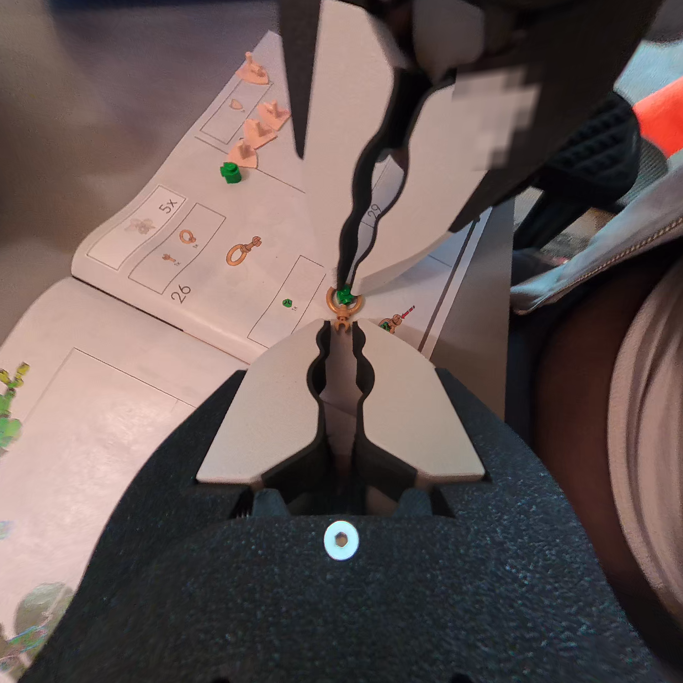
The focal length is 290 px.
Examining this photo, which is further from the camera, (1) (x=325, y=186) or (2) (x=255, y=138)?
(2) (x=255, y=138)

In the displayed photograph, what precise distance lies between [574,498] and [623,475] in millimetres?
30

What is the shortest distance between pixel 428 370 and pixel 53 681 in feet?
0.31

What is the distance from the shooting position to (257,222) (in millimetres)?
155

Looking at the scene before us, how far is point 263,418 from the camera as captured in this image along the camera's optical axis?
0.08 meters

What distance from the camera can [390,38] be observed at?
0.09m

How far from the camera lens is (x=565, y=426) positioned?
0.18 metres

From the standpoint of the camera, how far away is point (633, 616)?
0.536ft

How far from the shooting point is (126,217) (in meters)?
0.15

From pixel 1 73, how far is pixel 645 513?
0.41 meters

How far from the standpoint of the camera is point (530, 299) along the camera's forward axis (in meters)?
0.22

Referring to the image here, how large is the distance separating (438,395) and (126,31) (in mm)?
272

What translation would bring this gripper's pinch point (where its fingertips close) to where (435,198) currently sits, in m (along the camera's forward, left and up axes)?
(-0.047, -0.032, 0.040)

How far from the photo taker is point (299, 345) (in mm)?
107

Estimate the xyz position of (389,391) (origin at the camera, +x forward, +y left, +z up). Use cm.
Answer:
(8.6, -1.4, -1.5)

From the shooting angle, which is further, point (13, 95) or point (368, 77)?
point (13, 95)

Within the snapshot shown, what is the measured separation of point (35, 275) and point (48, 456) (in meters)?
0.08

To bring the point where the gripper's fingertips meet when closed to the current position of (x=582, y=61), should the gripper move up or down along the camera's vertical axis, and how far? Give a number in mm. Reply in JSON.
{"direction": "up", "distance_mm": 57}

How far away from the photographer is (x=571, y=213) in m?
0.33

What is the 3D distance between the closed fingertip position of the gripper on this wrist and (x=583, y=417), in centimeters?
15.5

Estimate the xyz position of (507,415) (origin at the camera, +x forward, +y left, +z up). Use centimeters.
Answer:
(20.4, -11.8, -5.3)

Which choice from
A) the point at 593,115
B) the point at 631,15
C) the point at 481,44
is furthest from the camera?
the point at 593,115

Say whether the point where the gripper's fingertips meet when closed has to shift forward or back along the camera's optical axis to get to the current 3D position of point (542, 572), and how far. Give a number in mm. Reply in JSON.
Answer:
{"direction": "back", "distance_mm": 98}

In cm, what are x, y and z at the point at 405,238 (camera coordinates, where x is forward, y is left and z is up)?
(10.9, -2.5, 3.9)

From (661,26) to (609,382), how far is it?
6.91 inches

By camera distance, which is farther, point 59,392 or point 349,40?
point 59,392

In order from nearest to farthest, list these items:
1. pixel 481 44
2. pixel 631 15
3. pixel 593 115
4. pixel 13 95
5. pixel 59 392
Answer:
pixel 631 15 < pixel 481 44 < pixel 59 392 < pixel 13 95 < pixel 593 115
